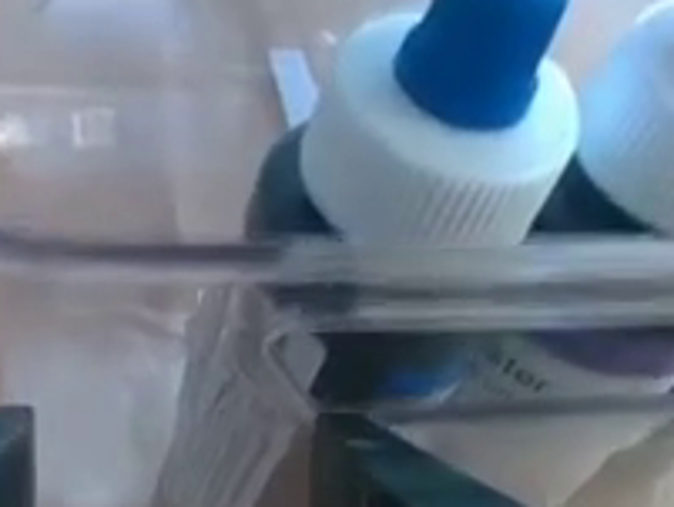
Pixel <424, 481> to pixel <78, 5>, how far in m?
Approximately 0.206 m
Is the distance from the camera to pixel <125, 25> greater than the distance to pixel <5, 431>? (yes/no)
Yes
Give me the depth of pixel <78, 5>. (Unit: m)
Approximately 0.267 m
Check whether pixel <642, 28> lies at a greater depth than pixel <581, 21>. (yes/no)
No
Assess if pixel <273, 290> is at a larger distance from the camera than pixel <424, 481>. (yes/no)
Yes
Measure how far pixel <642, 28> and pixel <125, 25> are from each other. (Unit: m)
Approximately 0.155 m
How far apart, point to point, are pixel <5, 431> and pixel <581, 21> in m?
Approximately 0.251 m
